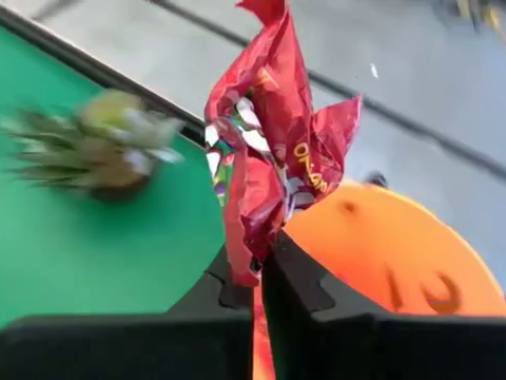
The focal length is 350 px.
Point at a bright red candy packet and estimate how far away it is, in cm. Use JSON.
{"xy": [283, 177], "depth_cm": 8.9}
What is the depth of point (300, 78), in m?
0.089
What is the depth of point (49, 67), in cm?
45.4
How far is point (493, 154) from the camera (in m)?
1.691
